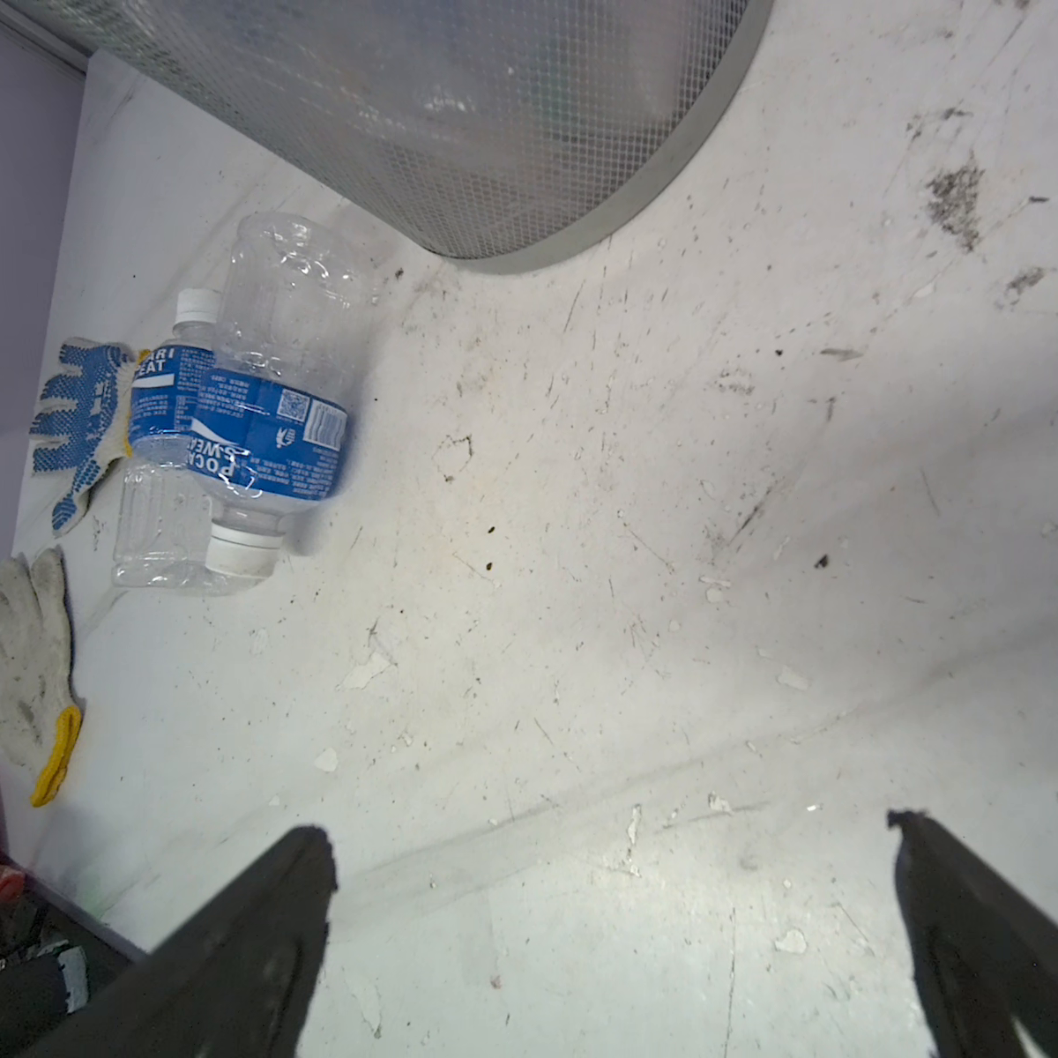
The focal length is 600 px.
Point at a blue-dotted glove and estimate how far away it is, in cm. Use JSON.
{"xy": [78, 431], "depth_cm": 49.4}
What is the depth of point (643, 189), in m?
0.236
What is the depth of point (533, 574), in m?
0.249
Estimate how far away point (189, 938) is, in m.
0.070
